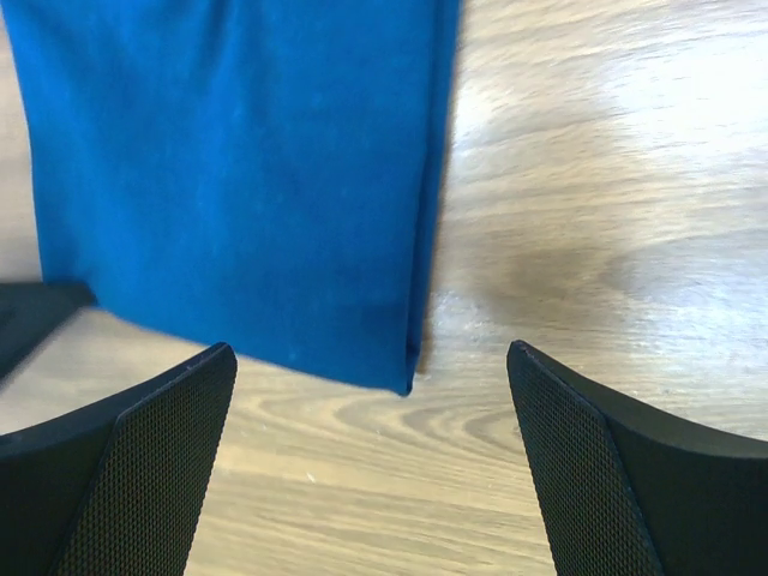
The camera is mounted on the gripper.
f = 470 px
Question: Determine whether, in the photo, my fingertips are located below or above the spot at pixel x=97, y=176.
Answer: Below

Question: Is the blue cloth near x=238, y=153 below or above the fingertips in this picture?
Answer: Above

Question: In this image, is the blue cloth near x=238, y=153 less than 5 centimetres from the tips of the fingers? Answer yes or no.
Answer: No

